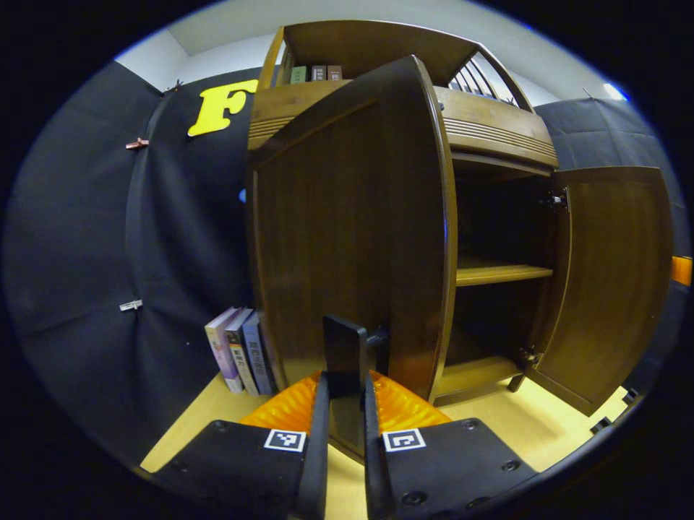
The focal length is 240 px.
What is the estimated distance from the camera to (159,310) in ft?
2.23

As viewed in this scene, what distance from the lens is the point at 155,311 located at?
26.45 inches

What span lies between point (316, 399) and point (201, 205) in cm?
82.8

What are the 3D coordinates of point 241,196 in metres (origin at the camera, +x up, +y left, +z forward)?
(0.245, 0.355, 0.700)

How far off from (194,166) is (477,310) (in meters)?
1.12

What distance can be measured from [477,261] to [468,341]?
0.987 feet

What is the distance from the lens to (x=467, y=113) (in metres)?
0.28

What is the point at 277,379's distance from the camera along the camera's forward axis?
35.6 cm

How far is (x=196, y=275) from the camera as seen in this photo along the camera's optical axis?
28.47 inches

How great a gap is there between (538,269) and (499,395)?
0.38 meters

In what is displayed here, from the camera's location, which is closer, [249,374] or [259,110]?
[259,110]

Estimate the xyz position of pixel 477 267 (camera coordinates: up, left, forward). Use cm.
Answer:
(-1.6, -25.6, 40.3)

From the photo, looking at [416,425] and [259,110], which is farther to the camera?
[259,110]

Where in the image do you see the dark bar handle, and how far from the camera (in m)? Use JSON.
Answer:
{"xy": [345, 354], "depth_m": 0.106}

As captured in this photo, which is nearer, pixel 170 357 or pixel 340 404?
pixel 340 404

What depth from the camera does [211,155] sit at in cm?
65.2

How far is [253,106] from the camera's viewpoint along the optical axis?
0.27 metres

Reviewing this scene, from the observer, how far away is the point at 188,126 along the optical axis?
60.2 cm
